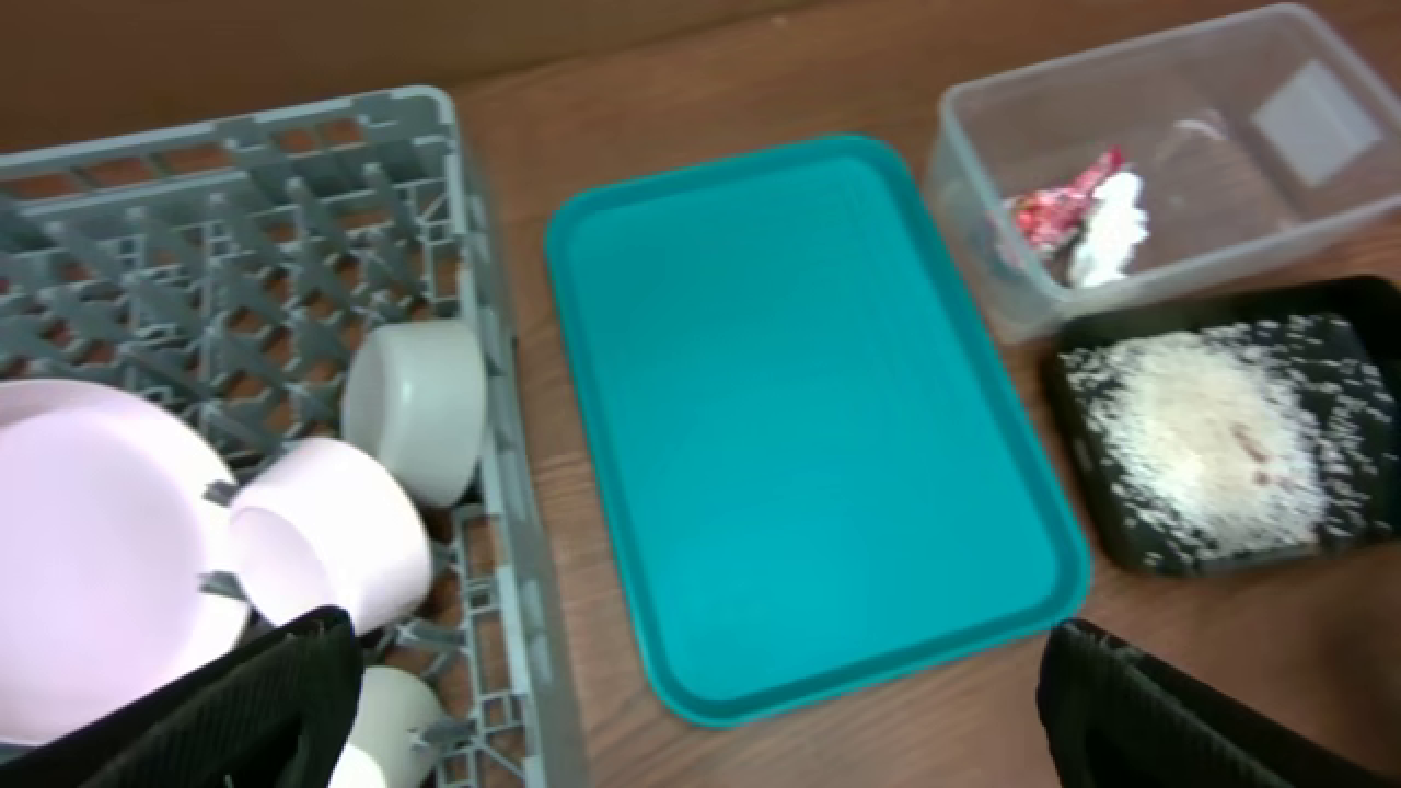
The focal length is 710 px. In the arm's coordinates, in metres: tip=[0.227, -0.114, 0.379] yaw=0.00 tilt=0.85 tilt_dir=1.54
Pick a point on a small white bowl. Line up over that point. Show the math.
Small white bowl: pixel (417, 381)
Spot straight below the gripper: (680, 684)
Offset right in the picture ≈ -0.149 m
Offset up in the picture ≈ 0.152 m
Picture right, in the arm's axes = (cos(yaw), sin(yaw)) = (cos(0.00), sin(0.00)) = (1.000, 0.000)
Picture up, in the arm's axes = (-sin(yaw), cos(yaw)) = (0.000, 1.000)
Move = offset right × picture right + offset up × picture up = -0.149 × (1.000, 0.000) + 0.152 × (0.000, 1.000) = (-0.149, 0.152) m
New position = tip + move = (0.227, -0.114) + (-0.149, 0.152) = (0.078, 0.038) m
Length of the move = √((-0.149)² + 0.152²) = 0.213 m
Already lined up (within 0.02 m)? 0.213 ≥ 0.02, so no
